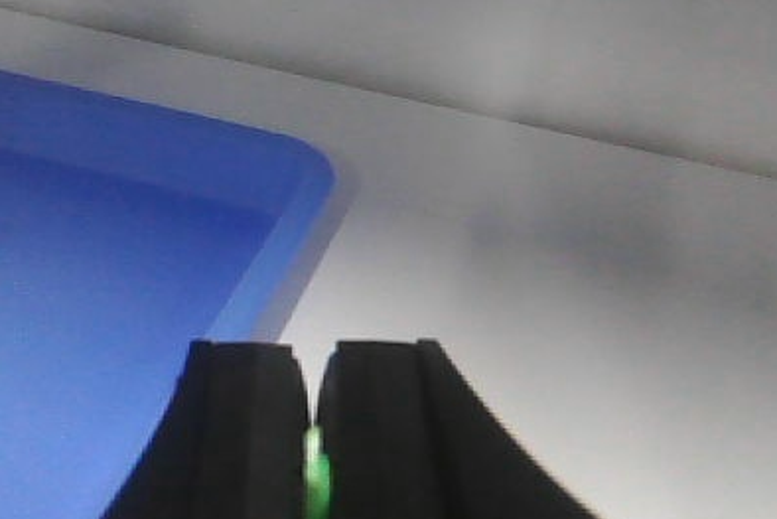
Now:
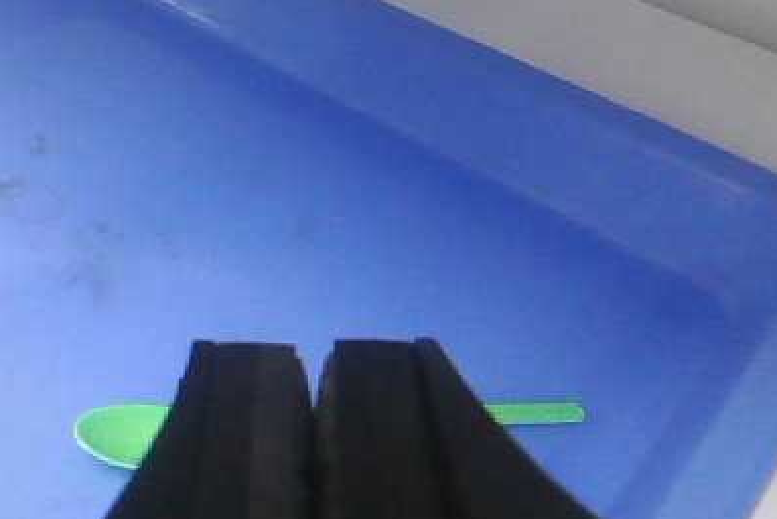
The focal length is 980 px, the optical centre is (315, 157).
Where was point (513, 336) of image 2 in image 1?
[146, 258]
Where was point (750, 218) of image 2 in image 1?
[269, 161]
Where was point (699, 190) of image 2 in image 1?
[240, 152]
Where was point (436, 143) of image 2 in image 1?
[80, 162]
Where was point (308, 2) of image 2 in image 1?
out of view
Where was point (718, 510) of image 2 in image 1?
[250, 295]
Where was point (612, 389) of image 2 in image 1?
[206, 271]
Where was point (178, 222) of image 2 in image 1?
out of view
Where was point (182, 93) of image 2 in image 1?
out of view
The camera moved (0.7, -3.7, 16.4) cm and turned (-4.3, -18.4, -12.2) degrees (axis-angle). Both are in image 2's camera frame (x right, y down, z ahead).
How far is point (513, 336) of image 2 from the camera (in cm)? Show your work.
Same point in image 1: (146, 258)
Lens distortion: small
Without the rotation = (146, 258) rotated by (4.3, 18.4, 12.2) degrees = (452, 180)
Shift in y = 180 - 336 = -156 px
Pixels from centre = 180 - 157 = 23 px
Depth = (focal length · move down - pixels from centre · move ahead) / shift = (980 · (-3.7) - 23 · 16.4) / (-156) = (-3626 - 377.2) / (-156) = -4003.2 / (-156) = 25.7 cm
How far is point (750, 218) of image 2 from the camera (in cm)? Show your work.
Same point in image 1: (269, 161)
Lens distortion: small
Without the rotation = (269, 161) rotated by (4.3, 18.4, 12.2) degrees = (597, 110)
Shift in x = 597 - 750 = -153 px
Pixels from centre = 597 - 315 = 282 px
Depth = (focal length · move right - pixels from centre · move ahead) / shift = (980 · 0.7 - 282 · 16.4) / (-153) = (686 - 4624.8) / (-153) = -3938.8 / (-153) = 25.7 cm
